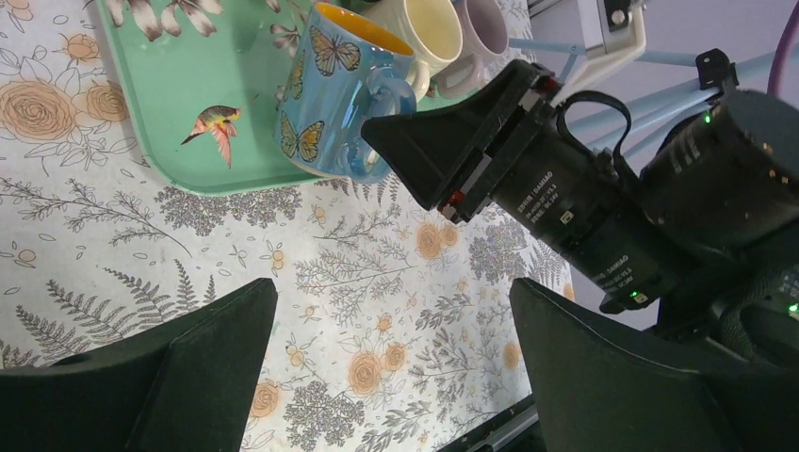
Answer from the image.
With the green tray at [187, 72] as the goal, is the required motion of the mug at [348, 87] to the left or to the right in the image?
left
If the handle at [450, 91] stays put, which way does the green tray at [187, 72] go to reach it, right or left?
right
If the handle were pushed to the mug, would it move closer to the viewer or farther from the viewer?
closer
Thinking about the handle, would the green tray at [187, 72] need to go farther away from the camera or closer to the camera to end up in the same spot?
farther
